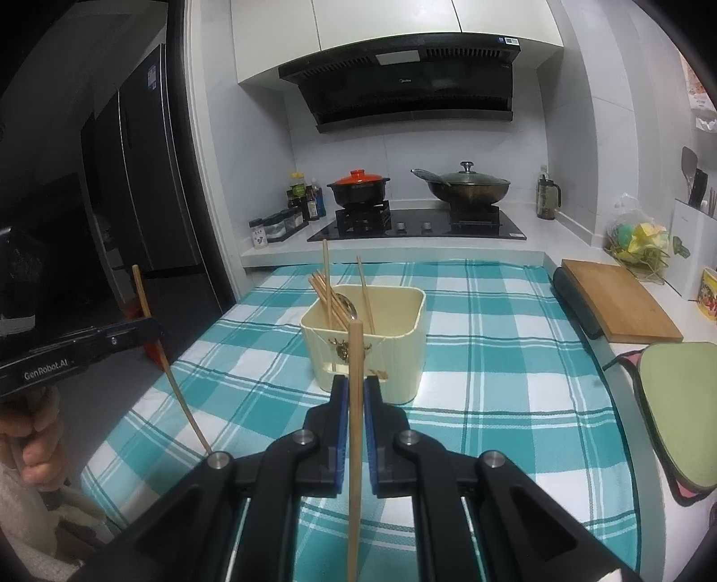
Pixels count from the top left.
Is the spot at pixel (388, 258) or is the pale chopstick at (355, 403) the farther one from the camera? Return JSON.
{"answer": "spot at pixel (388, 258)"}
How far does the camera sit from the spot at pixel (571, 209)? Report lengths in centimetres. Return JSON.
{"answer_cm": 75.8}
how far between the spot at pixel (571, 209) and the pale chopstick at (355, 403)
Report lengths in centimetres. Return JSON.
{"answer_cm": 113.8}
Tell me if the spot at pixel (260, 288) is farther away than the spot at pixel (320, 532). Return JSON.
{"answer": true}
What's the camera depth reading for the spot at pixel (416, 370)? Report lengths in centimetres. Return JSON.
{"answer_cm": 36.3}
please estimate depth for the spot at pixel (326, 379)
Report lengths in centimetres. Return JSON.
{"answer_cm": 40.1}
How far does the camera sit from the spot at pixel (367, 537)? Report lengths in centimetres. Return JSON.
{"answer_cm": 21.7}
